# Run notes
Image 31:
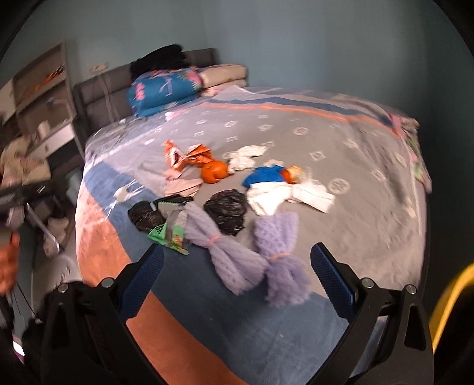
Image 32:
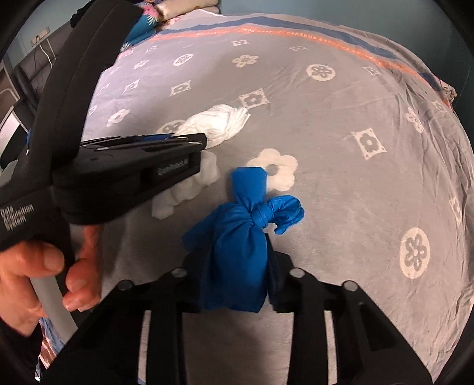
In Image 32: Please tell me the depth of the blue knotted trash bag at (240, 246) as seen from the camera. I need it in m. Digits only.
0.095

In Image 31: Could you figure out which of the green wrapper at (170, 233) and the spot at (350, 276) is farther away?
green wrapper at (170, 233)

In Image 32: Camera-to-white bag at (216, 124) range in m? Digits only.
0.172

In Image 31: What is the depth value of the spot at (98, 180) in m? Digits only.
0.494

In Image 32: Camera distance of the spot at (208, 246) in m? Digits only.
0.100

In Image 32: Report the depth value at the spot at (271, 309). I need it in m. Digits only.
0.103

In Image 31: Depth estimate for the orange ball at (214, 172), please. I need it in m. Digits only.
0.378

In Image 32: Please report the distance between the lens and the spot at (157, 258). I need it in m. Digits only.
0.130

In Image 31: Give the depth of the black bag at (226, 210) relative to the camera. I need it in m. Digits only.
0.245

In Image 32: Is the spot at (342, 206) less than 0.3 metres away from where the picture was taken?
Yep.

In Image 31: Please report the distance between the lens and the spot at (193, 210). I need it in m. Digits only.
0.252

